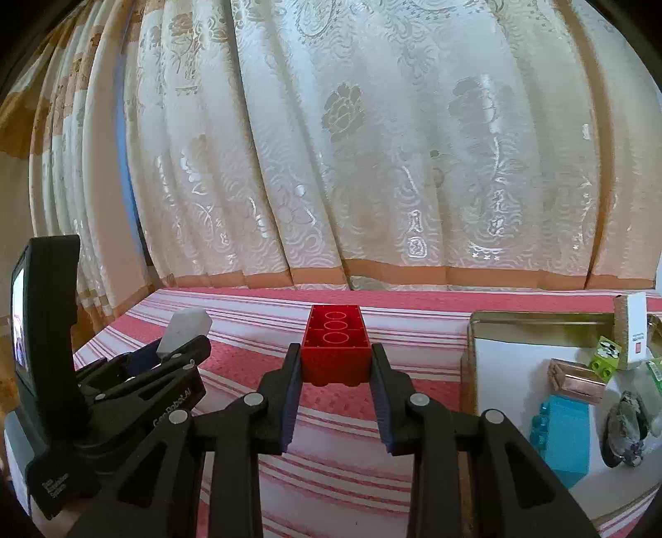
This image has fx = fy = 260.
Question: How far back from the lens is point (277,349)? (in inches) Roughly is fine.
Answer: Around 11in.

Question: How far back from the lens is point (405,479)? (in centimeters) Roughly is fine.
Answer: Around 13cm.

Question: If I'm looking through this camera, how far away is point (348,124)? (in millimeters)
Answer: Around 291mm.

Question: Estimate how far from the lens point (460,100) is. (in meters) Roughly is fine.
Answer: Around 0.23m.

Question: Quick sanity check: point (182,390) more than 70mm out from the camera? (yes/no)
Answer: Yes.

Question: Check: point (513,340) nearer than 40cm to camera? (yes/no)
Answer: Yes.

